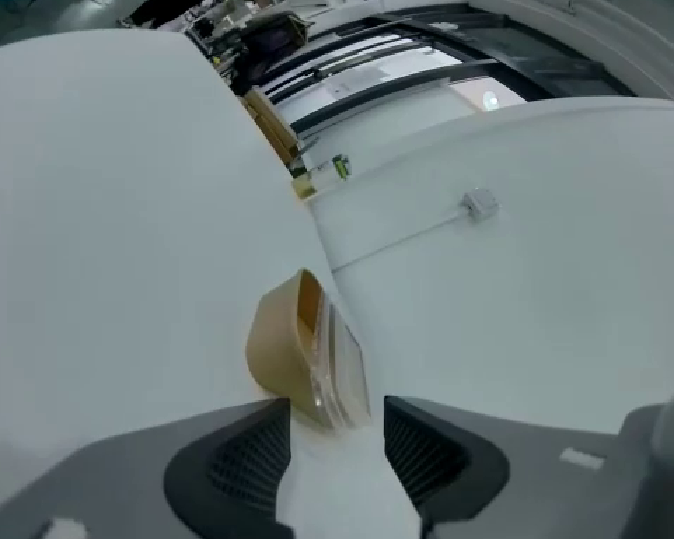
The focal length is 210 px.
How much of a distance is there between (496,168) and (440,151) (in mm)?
203

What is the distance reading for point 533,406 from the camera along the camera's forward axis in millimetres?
336

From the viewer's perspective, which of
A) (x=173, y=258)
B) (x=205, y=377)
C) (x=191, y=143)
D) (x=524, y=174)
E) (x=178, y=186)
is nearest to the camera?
(x=205, y=377)

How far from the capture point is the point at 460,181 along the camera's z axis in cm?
61.6

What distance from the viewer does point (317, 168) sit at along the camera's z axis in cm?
62.6

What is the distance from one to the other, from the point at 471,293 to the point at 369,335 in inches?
11.76

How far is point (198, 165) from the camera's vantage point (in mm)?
204

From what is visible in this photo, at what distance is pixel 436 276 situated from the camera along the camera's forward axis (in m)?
0.544

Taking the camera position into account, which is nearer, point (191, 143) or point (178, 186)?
point (178, 186)

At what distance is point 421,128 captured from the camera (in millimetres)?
1191

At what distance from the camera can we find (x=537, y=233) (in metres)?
0.480

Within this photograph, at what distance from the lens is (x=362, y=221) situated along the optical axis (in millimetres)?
678

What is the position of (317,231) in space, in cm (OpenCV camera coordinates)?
(-6.4, -12.4, 69.4)

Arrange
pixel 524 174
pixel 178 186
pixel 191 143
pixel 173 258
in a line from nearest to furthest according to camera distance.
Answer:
pixel 173 258
pixel 178 186
pixel 191 143
pixel 524 174

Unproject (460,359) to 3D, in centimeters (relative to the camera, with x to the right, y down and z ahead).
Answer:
(30.9, 21.9, 44.9)

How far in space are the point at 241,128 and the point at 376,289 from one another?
519 millimetres

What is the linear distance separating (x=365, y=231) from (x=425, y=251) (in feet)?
0.639

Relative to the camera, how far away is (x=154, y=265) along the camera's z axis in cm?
10.8

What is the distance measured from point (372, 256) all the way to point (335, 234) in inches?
5.84

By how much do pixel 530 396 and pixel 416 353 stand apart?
1.070ft

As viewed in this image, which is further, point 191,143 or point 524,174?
point 524,174

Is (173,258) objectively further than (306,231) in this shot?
No

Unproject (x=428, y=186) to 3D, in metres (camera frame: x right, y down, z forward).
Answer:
(0.292, -0.276, 0.646)
